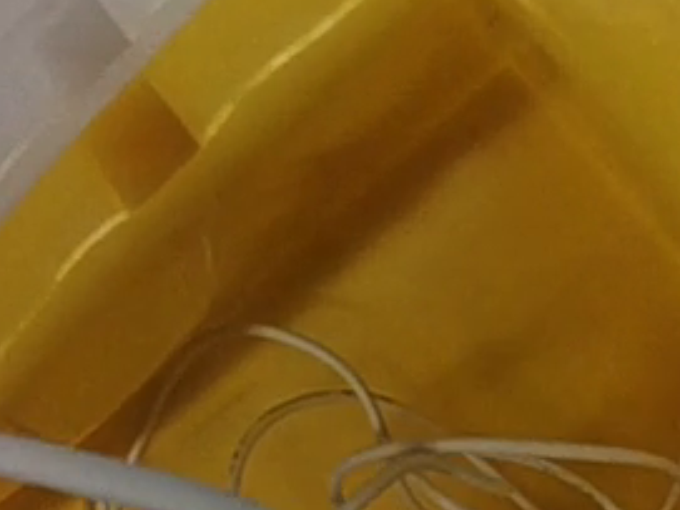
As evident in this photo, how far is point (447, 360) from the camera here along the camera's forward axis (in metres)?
0.134

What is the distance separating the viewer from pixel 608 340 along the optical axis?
12.9 centimetres

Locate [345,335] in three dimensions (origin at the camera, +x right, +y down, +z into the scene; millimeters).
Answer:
(1, 13, 137)

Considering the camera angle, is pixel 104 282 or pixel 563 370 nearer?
pixel 104 282

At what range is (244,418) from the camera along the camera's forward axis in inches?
5.64

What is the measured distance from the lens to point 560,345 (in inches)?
5.13

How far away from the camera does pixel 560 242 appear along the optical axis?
12.8cm

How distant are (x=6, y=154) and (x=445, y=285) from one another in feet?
0.270

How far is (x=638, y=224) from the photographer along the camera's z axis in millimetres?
125

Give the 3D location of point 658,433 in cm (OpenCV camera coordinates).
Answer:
(5.0, 2.9, 12.9)

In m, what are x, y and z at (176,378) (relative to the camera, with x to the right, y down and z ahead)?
(-0.028, 0.021, 0.143)

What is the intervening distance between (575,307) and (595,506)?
0.033 metres

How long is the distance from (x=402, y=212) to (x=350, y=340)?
2.2cm

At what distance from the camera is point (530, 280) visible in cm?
13.0

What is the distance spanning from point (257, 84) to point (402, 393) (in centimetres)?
8.8

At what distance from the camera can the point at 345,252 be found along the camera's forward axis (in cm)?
13.5

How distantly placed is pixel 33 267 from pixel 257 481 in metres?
0.090

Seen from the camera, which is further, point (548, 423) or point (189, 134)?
point (548, 423)

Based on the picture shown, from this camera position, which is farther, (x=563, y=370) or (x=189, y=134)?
(x=563, y=370)

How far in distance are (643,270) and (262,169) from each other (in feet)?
0.260

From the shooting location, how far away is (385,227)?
13.3 centimetres
